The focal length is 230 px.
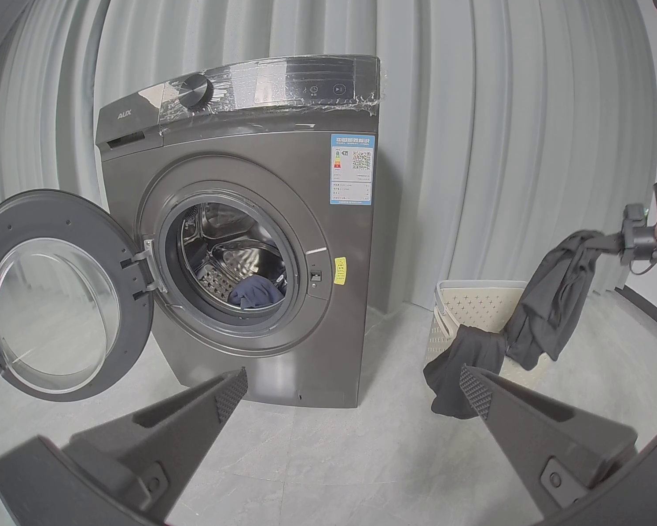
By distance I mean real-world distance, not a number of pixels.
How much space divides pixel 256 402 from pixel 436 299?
0.619m

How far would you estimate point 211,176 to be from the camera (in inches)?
14.37

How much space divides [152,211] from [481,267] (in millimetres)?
1210

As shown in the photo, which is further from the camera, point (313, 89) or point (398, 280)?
point (398, 280)

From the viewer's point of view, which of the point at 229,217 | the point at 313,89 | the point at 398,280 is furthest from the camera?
the point at 398,280

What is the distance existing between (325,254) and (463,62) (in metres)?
0.904

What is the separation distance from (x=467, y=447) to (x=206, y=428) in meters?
0.728

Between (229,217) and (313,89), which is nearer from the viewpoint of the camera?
(313,89)

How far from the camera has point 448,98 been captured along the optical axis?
672 mm

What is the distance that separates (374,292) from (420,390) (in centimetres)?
48.8

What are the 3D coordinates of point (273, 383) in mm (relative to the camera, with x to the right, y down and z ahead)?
(-152, 325, 572)

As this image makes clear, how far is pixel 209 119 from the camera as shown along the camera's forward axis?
0.309 meters

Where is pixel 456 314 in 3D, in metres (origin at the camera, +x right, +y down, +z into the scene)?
(0.408, 0.167, 0.655)

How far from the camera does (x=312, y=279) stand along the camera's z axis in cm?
42.8

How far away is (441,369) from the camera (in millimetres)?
431

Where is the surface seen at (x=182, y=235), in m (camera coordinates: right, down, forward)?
(-0.352, -0.063, 0.499)

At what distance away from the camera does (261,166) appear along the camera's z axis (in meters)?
0.344

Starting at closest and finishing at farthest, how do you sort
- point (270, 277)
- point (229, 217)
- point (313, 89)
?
point (313, 89) → point (229, 217) → point (270, 277)

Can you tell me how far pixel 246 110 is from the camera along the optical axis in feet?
0.978

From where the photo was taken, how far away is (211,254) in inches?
30.11

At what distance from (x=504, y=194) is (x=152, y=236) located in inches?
49.65

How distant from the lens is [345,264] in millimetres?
402

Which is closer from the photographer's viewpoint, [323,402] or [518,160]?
[323,402]
